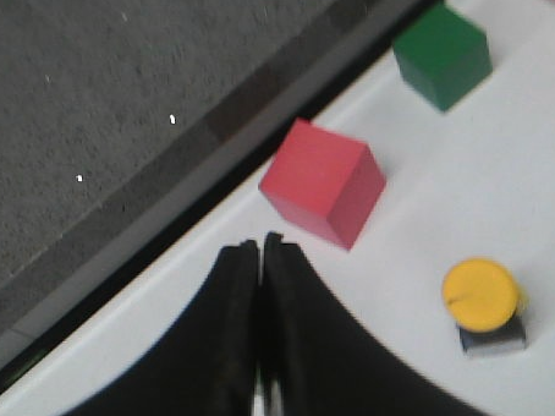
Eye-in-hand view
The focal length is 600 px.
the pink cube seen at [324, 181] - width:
8.1 cm
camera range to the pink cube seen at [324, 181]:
40.7 cm
